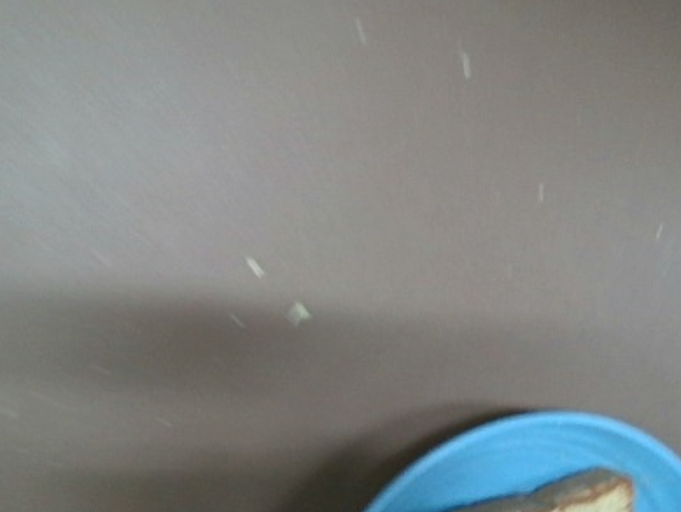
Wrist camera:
Query: Estimate the true distance between the point at (515, 395) and the point at (151, 283). Use centimetres. Just the number.
Result: 16.3
Query: Estimate, in the real 3D scene, the distance from the point at (540, 511) to the point at (403, 323). Use centimetres. Just the number.
Result: 9.6
Query: Estimate the real-world distance between the point at (482, 279) and the point at (156, 104). Use centimetres. Just the number.
Result: 15.1
Query: In terms of distance from the camera, does the point at (156, 104) exceed the point at (515, 395)?
Result: No
